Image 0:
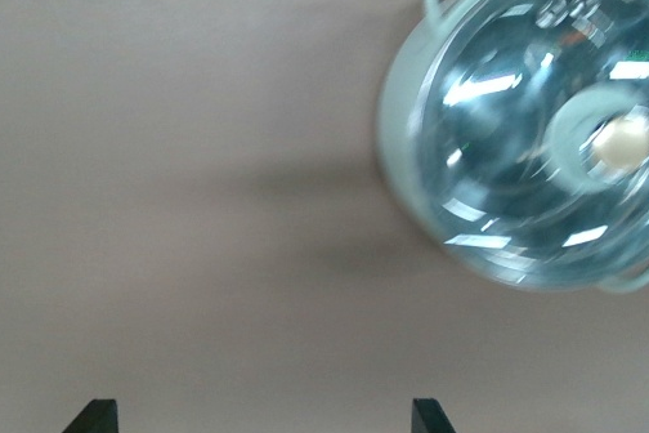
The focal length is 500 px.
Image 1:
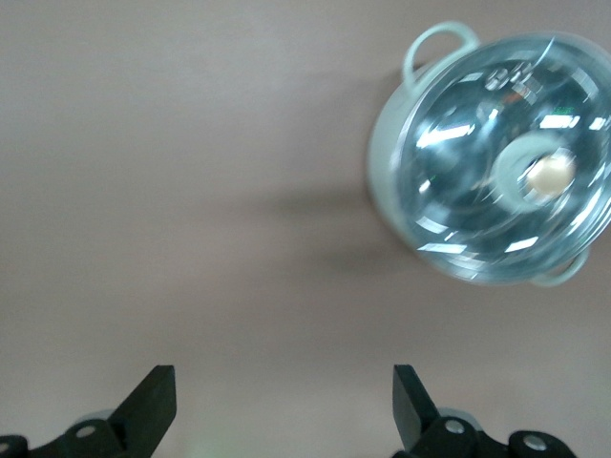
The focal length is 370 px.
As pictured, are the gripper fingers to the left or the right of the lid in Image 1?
left

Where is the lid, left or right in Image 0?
right

